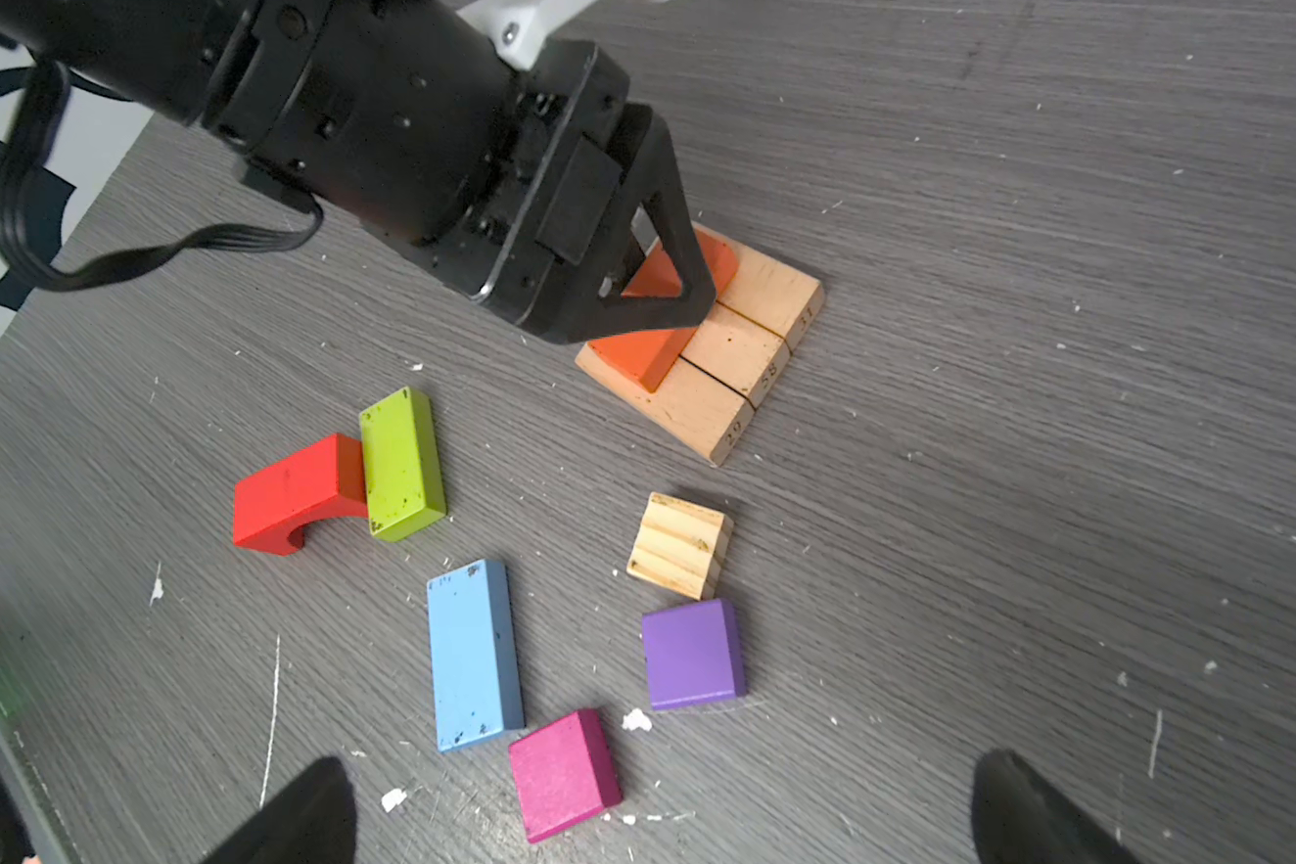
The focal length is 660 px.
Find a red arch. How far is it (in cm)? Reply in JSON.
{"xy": [294, 498], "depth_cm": 28.9}
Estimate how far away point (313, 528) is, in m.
0.318
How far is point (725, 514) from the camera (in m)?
0.231
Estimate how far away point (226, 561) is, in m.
0.333
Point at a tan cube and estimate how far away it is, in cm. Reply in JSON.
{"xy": [679, 544], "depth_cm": 23.1}
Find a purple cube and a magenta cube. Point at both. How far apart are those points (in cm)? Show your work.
Purple cube: pixel (692, 651), depth ≈ 21.5 cm
Magenta cube: pixel (563, 774), depth ≈ 21.8 cm
Difference across the image ≈ 5.8 cm
Depth difference = 21.8 − 21.5 = 0.3 cm
Straight-line distance = √(difference across the image² + depth difference²) = √(5.8² + 0.3²) = 5.8 cm
